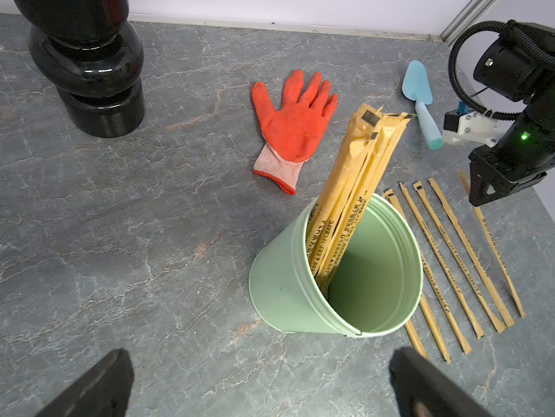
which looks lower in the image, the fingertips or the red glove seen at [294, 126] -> In the image, the fingertips appear lower than the red glove seen at [294, 126].
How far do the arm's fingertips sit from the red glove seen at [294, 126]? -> I estimate 14.7 in.
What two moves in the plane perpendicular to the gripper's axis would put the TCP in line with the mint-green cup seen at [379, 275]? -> Go 4.5 in to the right and 2.9 in down.
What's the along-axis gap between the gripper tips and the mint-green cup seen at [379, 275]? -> Around 5.3 in forward.
